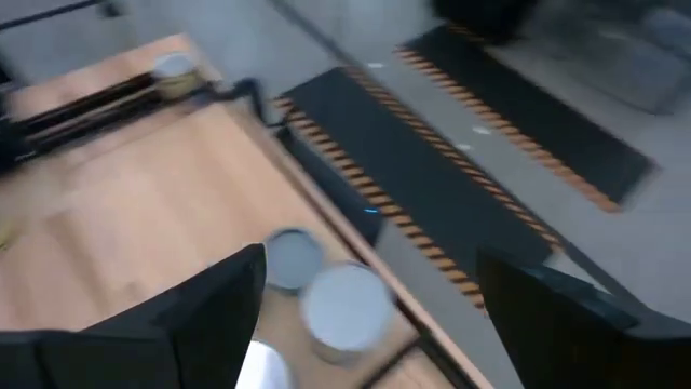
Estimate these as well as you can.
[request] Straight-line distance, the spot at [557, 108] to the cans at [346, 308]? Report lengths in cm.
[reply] Approximately 220.2 centimeters.
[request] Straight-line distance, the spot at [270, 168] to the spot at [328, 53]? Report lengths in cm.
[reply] Approximately 188.3 centimeters.
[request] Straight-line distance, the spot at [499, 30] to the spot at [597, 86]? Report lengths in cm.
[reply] Approximately 68.1 centimeters.
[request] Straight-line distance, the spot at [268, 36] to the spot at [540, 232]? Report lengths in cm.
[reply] Approximately 188.6 centimeters.
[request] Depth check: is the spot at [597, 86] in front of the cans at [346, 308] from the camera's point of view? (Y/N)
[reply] N.
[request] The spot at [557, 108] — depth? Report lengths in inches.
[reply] Close to 78.8 inches.
